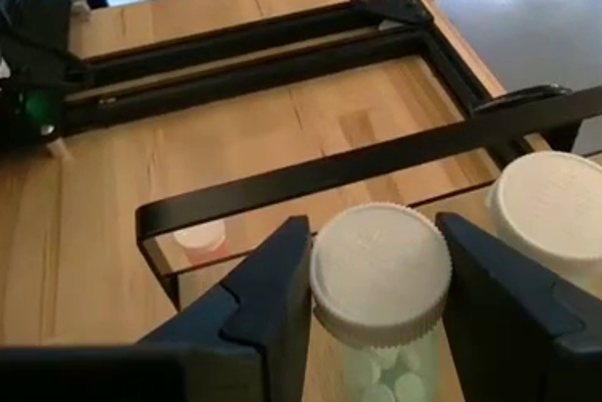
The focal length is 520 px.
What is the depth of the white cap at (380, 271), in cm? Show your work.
Actual size ≈ 2.6 cm
Edges: (380, 203), (380, 344)
Size in pixels = 344 − 203 = 141 px
Depth = focal length × actual size / size in pixels = 520 × 2.6 / 141 = 9.6 cm
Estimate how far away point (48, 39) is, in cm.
46.4
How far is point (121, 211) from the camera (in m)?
0.37
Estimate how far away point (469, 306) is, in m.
0.08
